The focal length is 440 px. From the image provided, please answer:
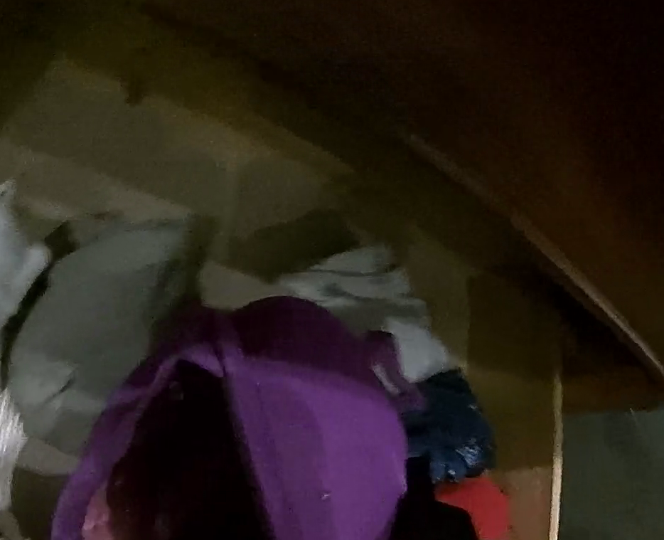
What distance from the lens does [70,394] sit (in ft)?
0.418

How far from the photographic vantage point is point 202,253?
0.177m

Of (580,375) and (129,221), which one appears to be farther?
(580,375)

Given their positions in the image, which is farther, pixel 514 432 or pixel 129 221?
pixel 514 432

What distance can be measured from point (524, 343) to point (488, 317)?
0.031 metres

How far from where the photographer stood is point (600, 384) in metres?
0.236

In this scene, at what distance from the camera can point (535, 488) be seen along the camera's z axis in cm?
22.6

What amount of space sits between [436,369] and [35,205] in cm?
21.5

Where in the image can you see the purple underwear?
(313, 432)

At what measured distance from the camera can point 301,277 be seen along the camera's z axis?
20.0 centimetres

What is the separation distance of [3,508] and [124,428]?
0.074 meters

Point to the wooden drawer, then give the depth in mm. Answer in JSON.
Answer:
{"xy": [520, 504], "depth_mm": 227}

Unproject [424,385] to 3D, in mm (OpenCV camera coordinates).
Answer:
(51, 63, 233)

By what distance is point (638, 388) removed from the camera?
21.7cm

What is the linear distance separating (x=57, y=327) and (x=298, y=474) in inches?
4.24

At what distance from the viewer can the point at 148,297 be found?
0.157 metres

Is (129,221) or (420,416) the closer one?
(129,221)

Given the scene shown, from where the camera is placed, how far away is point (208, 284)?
17.6cm

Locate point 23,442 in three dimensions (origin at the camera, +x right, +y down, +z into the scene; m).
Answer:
(-0.105, 0.051, 0.112)
